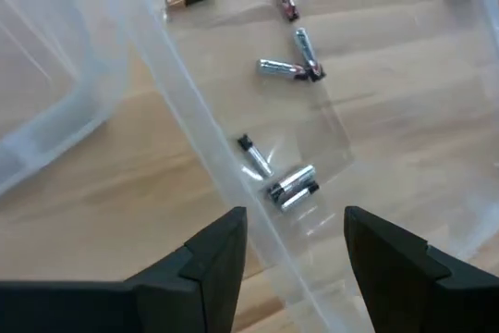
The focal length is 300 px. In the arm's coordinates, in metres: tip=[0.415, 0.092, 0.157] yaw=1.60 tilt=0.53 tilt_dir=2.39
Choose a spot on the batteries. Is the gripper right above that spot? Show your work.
Batteries: pixel (298, 177)
Going straight down, the gripper lands at: (213, 194)
Offset right in the picture ≈ 0.081 m
Offset up in the picture ≈ 0.016 m
Picture right, in the arm's axes = (cos(yaw), sin(yaw)) = (cos(1.60), sin(1.60)) = (-0.029, 1.000)
Picture up, in the arm's axes = (-sin(yaw), cos(yaw)) = (-1.000, -0.029)
Move = offset right × picture right + offset up × picture up = 0.081 × (-0.029, 1.000) + 0.016 × (-1.000, -0.029) = (-0.018, 0.081) m
Goal = tip + move = (0.415, 0.092) + (-0.018, 0.081) = (0.397, 0.173) m
Distance to move = √((-0.018)² + 0.081²) = 0.083 m
Lined up (within 0.02 m)? 0.083 ≥ 0.02, so no
